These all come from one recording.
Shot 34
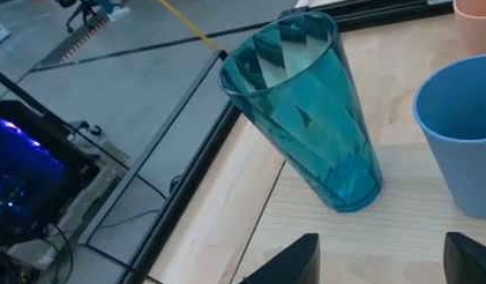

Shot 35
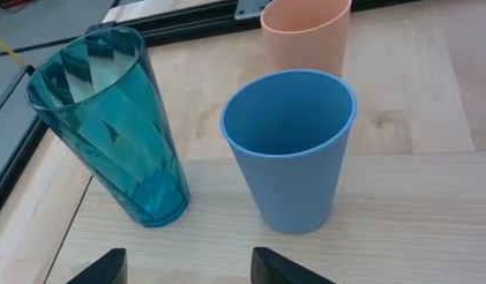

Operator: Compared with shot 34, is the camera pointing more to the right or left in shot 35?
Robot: right
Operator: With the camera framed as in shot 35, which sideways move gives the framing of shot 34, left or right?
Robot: left
